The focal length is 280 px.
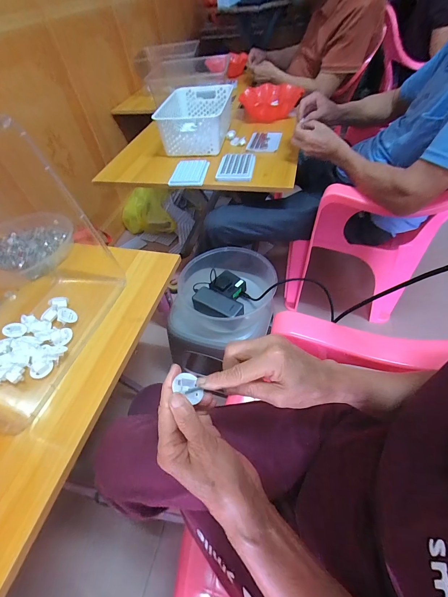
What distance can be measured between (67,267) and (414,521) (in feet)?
2.150

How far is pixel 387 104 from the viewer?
0.861m

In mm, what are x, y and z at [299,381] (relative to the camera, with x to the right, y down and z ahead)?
(70, 78, 258)

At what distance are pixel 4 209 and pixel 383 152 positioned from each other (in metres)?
1.113

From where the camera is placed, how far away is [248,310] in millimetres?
741

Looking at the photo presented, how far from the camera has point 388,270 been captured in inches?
34.37

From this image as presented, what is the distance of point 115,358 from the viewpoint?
451 mm

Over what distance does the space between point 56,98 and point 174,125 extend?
0.594 meters

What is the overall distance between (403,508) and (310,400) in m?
0.102

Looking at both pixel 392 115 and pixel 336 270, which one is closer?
pixel 392 115

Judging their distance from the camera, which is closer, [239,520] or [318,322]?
[239,520]

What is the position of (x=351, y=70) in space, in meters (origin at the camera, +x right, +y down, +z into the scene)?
(0.502, -0.893, 1.084)

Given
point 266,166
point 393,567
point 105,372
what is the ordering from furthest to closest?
point 266,166, point 105,372, point 393,567

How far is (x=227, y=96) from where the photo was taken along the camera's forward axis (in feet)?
3.305

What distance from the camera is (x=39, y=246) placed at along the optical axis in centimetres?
63.7

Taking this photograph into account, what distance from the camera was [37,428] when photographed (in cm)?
38.5

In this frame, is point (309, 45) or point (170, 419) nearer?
point (170, 419)

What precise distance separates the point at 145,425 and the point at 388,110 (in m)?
1.110

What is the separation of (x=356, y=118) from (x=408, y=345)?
75.8cm

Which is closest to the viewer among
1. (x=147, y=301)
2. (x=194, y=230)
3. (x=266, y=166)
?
(x=147, y=301)

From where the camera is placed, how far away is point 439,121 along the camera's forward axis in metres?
0.565

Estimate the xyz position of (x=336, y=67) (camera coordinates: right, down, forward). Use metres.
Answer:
(0.433, -0.890, 1.065)

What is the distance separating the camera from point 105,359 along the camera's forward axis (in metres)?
0.452
